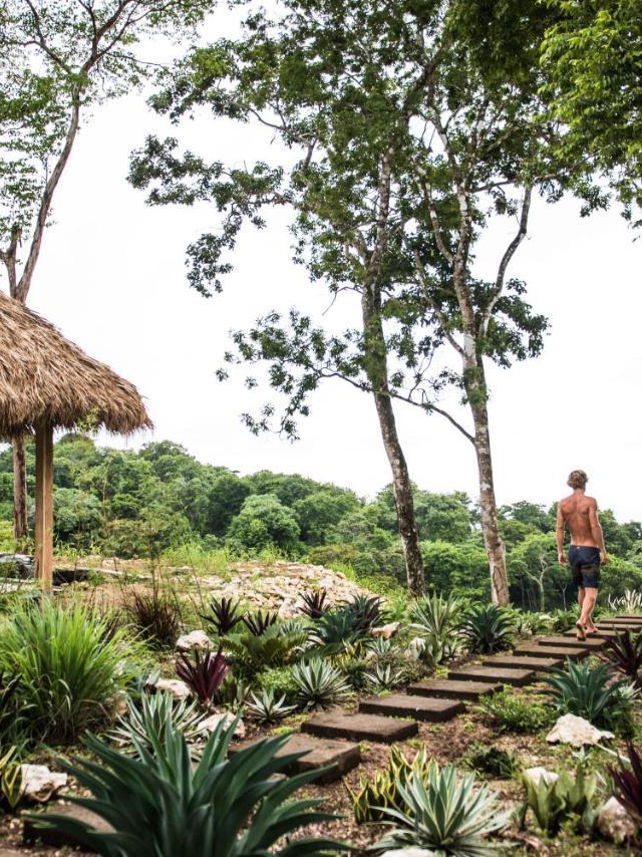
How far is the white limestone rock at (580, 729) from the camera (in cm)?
484.8
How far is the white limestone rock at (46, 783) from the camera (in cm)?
401.6
